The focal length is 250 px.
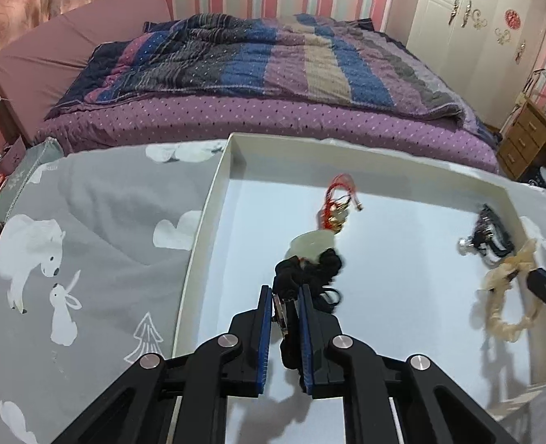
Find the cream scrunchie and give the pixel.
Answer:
[506,297]

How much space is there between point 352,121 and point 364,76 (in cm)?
30.7

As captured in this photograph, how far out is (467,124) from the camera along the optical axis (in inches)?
32.77

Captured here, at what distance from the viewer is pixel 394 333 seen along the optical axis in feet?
0.511

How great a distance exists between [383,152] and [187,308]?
0.679 ft

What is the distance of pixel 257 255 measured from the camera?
18.7 cm

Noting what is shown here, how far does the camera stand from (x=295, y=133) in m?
0.828

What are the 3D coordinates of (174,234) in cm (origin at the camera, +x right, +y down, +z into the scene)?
(-7.9, 0.9, 19.3)

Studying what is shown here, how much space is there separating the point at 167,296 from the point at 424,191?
0.255m

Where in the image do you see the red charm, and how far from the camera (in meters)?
(337,203), 0.220 meters

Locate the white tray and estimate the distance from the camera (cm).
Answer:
(202, 232), 16.3 cm

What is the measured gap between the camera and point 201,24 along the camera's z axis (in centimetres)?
117.8

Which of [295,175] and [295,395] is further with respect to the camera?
[295,175]

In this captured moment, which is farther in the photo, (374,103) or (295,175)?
(374,103)

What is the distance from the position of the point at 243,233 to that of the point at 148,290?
86mm

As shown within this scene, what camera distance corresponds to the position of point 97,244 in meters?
0.183

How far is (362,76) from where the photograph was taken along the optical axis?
0.899m

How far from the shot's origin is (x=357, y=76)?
89.8 cm

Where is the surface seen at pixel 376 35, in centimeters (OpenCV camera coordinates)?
(88.1, -165.4, 163.9)

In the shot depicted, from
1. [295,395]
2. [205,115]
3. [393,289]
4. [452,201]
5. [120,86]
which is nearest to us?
[295,395]
